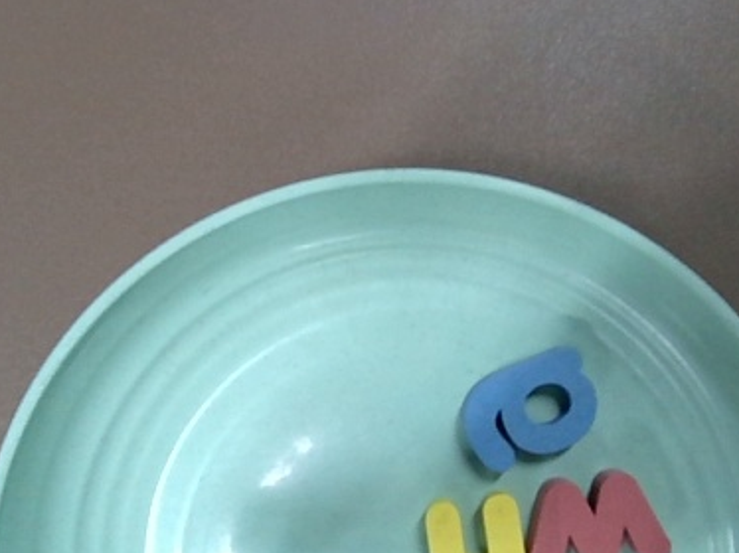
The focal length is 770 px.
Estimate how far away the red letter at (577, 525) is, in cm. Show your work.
True size ≈ 3.1 cm
Endpoints: (530, 534), (652, 513)
Apparent size = √((652 - 530)² + (534 - 513)²) = 124 px
Depth = focal length × true size / apparent size = 770 × 3.1 / 124 = 19.2 cm
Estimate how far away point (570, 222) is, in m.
0.17
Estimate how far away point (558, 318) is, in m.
0.19
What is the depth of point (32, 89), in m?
0.20
